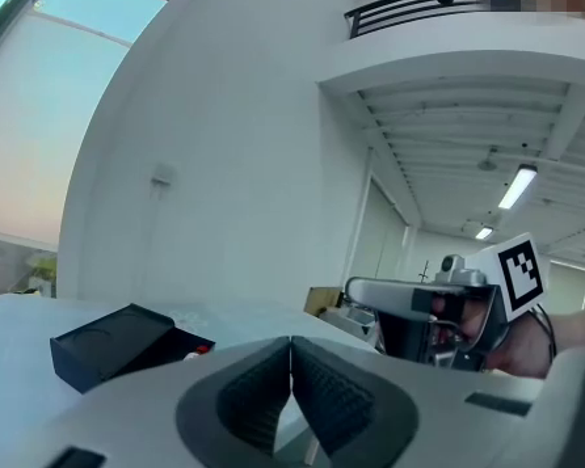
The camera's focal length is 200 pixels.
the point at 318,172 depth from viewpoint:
62.1 inches.
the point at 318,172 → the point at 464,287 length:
60.9 inches.
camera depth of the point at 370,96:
66.8 inches.
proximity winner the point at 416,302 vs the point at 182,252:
The point at 416,302.
